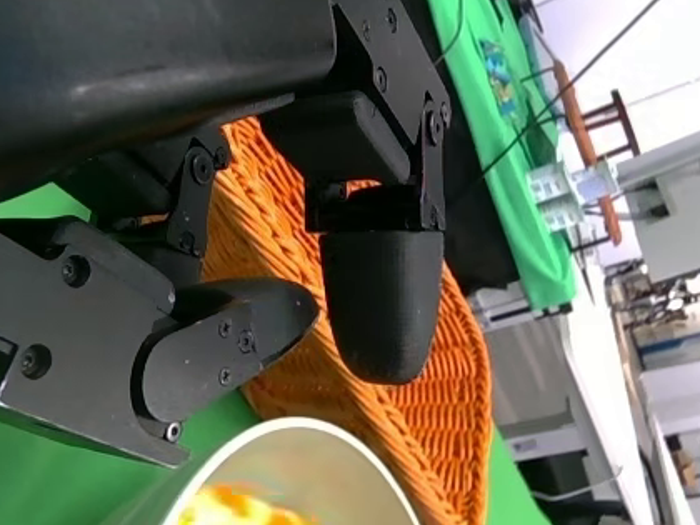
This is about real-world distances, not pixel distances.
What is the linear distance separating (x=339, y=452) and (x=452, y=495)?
0.468 ft

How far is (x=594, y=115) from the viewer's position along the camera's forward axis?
4.080ft

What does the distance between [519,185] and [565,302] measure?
0.221 meters

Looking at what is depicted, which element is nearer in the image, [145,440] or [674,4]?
[145,440]

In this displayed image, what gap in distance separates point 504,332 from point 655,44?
3.745ft

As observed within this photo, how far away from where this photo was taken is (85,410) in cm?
8.5

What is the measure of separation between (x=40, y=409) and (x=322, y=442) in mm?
209

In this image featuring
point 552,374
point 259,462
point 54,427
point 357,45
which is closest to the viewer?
point 54,427

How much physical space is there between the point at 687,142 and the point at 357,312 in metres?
1.628

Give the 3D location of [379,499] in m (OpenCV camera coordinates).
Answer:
(0.013, 0.110, 0.303)

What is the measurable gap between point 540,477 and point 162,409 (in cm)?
139.1

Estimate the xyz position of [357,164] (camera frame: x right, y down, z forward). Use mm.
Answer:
(1, -19, 127)

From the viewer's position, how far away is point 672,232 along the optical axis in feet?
4.442

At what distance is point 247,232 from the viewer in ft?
0.877

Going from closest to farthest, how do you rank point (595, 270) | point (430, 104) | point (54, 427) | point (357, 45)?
point (54, 427)
point (357, 45)
point (430, 104)
point (595, 270)

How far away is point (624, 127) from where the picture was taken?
3.973 feet

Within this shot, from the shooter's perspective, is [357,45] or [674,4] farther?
[674,4]

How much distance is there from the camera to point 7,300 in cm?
7.5

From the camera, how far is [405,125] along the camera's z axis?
0.411 ft

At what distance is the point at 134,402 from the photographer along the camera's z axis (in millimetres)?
93

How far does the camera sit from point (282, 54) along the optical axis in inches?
3.01

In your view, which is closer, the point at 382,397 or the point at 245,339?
the point at 245,339

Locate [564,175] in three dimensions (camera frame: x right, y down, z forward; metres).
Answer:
(0.328, -0.133, 0.996)
